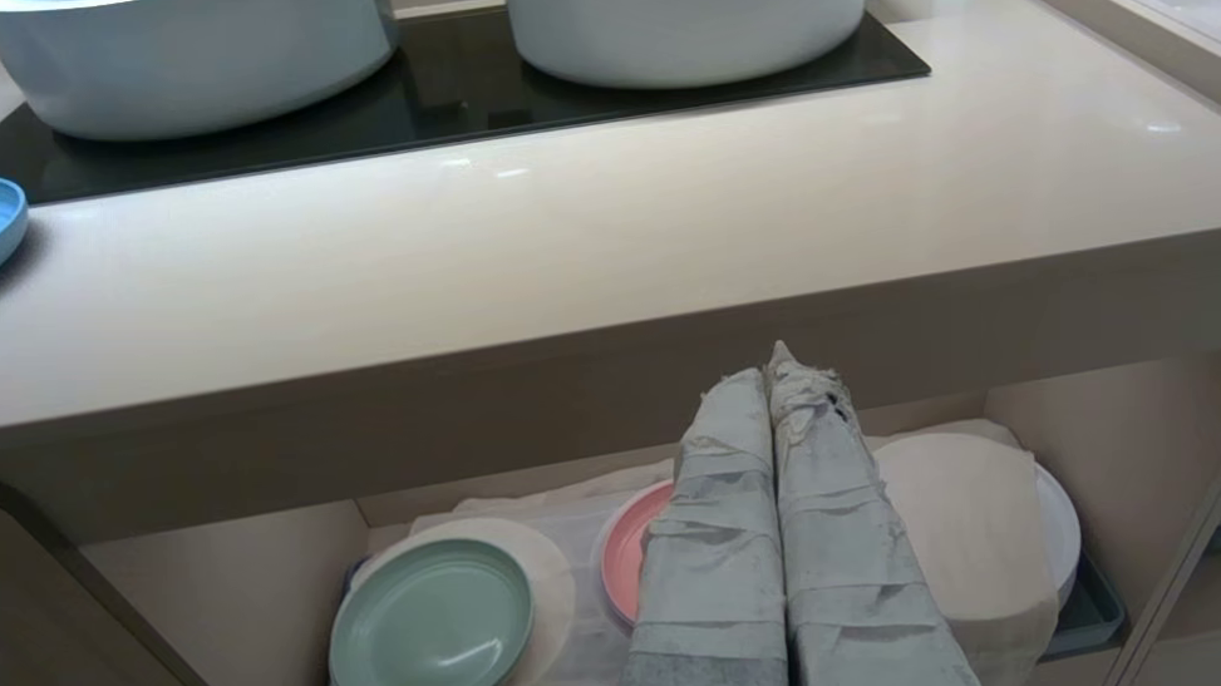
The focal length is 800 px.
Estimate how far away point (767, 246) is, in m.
0.457
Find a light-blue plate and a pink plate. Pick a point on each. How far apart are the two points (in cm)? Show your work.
Light-blue plate: pixel (433, 620), depth ≈ 77.3 cm
Pink plate: pixel (624, 532), depth ≈ 82.4 cm
Offset in the image plane ≈ 19.7 cm
Depth offset = 82.4 − 77.3 = 5.1 cm
Total distance = √(offset in the image plane² + depth offset²) = √(19.7² + 5.1²) = 20.3 cm
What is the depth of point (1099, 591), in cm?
78.9
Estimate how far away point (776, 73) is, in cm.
65.1
